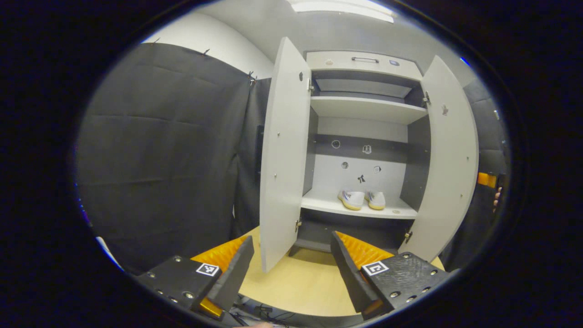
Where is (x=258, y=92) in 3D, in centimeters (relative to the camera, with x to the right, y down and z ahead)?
(-32.3, -78.7, 120.3)

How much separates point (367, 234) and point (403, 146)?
1.831ft

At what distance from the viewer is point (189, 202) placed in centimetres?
76.3

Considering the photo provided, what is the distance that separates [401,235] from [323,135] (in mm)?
733

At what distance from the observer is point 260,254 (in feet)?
2.061

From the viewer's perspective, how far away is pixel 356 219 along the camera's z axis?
2.297 ft

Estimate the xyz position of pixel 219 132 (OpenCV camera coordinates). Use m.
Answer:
(-0.553, -0.287, 0.992)

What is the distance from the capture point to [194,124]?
2.563ft

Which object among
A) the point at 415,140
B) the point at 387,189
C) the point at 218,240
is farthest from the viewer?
the point at 218,240

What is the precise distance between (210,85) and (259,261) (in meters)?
1.369

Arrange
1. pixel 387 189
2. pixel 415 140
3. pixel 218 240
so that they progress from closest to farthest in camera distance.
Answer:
pixel 415 140 < pixel 387 189 < pixel 218 240

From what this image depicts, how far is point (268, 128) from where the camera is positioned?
0.286 m

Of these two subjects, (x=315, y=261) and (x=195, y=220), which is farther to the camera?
(x=195, y=220)

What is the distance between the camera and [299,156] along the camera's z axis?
46.2cm

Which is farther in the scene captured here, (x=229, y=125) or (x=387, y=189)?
(x=229, y=125)

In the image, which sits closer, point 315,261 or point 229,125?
point 315,261

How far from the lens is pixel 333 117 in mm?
743

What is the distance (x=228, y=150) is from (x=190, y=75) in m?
0.764

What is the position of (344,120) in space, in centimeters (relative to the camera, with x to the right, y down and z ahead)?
(28.4, -27.8, 72.3)

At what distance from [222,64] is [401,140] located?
1.526 meters

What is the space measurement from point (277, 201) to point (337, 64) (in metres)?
0.629

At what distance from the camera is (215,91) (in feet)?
2.934

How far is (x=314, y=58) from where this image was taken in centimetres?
47.7
